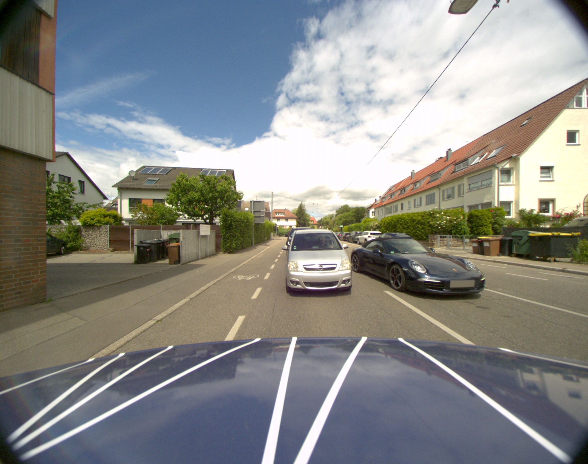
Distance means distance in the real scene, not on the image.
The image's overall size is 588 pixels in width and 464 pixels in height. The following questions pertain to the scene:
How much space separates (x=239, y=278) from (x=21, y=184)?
555 centimetres

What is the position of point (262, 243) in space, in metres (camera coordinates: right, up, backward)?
(-4.03, -1.16, -25.62)

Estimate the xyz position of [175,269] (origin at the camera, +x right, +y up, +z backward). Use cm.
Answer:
(-528, -153, -910)

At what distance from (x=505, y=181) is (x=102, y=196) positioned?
47.5 metres

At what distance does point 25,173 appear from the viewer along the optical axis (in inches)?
159

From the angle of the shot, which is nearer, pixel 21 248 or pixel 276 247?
pixel 21 248

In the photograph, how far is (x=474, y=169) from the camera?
22.3 meters

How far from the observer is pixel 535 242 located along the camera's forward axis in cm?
977

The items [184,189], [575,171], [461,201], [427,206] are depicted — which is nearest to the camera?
[184,189]

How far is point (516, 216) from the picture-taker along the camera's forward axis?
58.7ft

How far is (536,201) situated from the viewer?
17.5 meters

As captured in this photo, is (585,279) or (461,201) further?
(461,201)

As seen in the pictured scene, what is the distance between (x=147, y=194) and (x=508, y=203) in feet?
121

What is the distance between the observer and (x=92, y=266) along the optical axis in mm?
9806

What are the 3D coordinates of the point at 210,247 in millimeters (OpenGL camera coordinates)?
(-5197, -831, -12704)

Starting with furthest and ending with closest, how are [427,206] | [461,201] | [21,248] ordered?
[427,206]
[461,201]
[21,248]

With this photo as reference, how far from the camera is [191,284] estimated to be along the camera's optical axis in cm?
670

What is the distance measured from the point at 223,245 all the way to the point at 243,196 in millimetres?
4791

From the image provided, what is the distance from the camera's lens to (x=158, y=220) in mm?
19339

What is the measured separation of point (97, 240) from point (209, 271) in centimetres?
1138

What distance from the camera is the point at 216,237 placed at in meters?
13.9

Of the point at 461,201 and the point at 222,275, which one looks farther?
the point at 461,201

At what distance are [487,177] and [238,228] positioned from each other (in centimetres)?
2286
